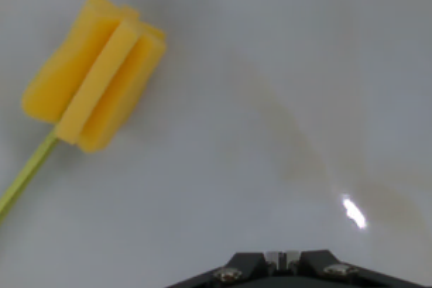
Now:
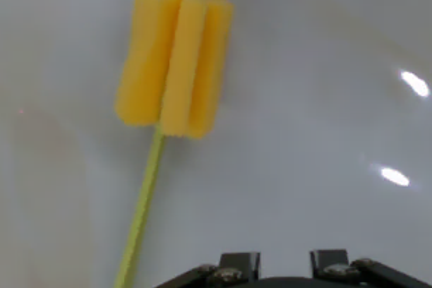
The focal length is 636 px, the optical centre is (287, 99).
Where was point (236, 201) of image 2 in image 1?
[102, 224]
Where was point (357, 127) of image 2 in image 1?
[241, 199]
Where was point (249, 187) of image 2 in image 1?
[119, 215]
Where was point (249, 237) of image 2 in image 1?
[100, 263]
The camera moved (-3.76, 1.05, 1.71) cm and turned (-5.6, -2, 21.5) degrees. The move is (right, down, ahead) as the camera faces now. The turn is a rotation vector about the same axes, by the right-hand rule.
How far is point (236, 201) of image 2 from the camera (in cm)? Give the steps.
In image 1: (102, 224)
Lens distortion: small
With the camera's turn undone = (102, 224) rotated by (5.6, 2, -21.5) degrees = (174, 214)
Shift in x = 174 − 236 = -62 px
Pixels from centre = 174 − 287 = -113 px
Depth = (focal length × move right − pixels from centre × move ahead) ÷ shift = (636 × (-3.76) − (-113) × 1.71) ÷ (-62) = (-2391.36 − (-193.23)) ÷ (-62) = -2198.13 ÷ (-62) = 35.5 cm
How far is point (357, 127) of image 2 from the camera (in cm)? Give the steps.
In image 1: (241, 199)
Lens distortion: small
With the camera's turn undone = (241, 199) rotated by (5.6, 2, -21.5) degrees = (291, 143)
Shift in x = 291 − 357 = -66 px
Pixels from centre = 291 − 287 = 4 px
Depth = (focal length × move right − pixels from centre × move ahead) ÷ shift = (636 × (-3.76) − 4 × 1.71) ÷ (-66) = (-2391.36 − 6.84) ÷ (-66) = -2398.2 ÷ (-66) = 36.3 cm
